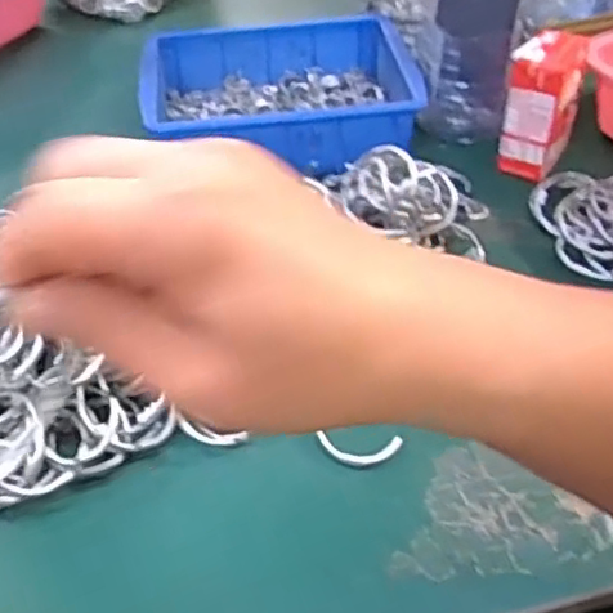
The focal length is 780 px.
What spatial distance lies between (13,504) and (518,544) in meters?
0.29

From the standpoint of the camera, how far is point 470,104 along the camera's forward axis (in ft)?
2.35

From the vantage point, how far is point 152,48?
716mm

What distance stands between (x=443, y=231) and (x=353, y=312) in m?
0.45

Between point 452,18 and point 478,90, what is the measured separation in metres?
0.07

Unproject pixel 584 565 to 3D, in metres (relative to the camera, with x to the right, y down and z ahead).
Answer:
(0.149, 0.140, 0.448)

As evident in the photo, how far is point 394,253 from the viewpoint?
202 millimetres

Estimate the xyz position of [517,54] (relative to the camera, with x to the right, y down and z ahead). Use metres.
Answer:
(0.165, -0.201, 0.625)

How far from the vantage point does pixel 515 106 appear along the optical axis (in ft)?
2.11

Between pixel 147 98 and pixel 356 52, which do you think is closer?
pixel 147 98

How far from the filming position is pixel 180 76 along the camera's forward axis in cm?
76.2

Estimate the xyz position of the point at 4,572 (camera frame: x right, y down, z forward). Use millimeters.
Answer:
(-175, 153, 447)

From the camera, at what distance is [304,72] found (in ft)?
2.54

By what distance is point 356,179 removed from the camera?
1.848 feet

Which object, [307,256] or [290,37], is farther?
[290,37]

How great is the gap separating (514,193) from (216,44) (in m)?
0.32

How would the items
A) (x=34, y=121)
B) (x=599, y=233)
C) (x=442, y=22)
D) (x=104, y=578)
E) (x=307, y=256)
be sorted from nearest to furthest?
(x=307, y=256), (x=104, y=578), (x=599, y=233), (x=442, y=22), (x=34, y=121)

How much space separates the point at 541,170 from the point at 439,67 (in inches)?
4.92

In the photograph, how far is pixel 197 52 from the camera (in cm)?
74.8

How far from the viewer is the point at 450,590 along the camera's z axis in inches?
17.37

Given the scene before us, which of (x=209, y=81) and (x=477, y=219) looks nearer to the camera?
(x=477, y=219)

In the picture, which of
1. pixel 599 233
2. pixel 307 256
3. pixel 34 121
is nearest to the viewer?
pixel 307 256

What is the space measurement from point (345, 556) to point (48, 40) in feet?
2.31
